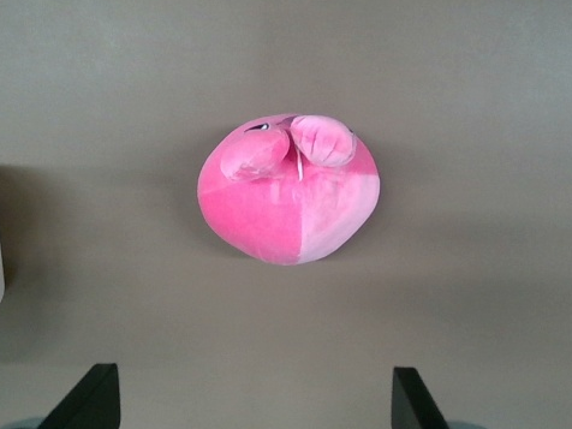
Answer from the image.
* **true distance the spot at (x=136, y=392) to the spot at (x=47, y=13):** 471 millimeters
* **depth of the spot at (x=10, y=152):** 543 millimeters
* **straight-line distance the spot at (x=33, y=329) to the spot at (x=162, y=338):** 165 millimeters
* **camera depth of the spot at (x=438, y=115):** 531 millimeters
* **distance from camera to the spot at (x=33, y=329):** 592 millimeters
